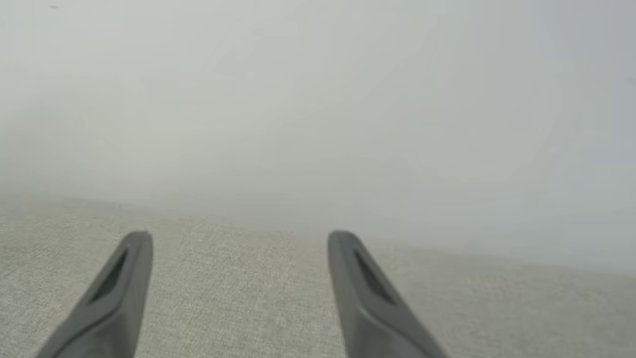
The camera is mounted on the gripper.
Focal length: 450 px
nearer the camera? the spot at (522, 206) or the spot at (108, 314)
Closer: the spot at (108, 314)
From this vantage point, how far off is the spot at (481, 296), in inches?
About 11.6in from the camera.
Which of the spot at (300, 335) and the spot at (390, 182) is at the front, depth-wise?
Closer: the spot at (300, 335)
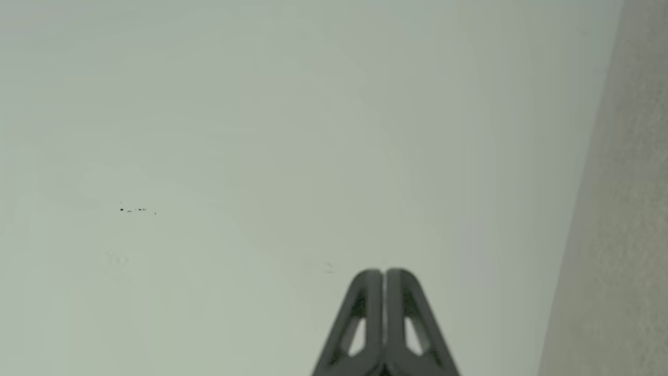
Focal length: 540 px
nearer the camera? the spot at (258, 375) or the spot at (438, 113)
Closer: the spot at (438, 113)
From this vantage point, how far off is the spot at (521, 313), in inches?
About 28.4in from the camera.
Which of the spot at (532, 98) and the spot at (126, 170) is at the front, depth-wise?
Closer: the spot at (532, 98)
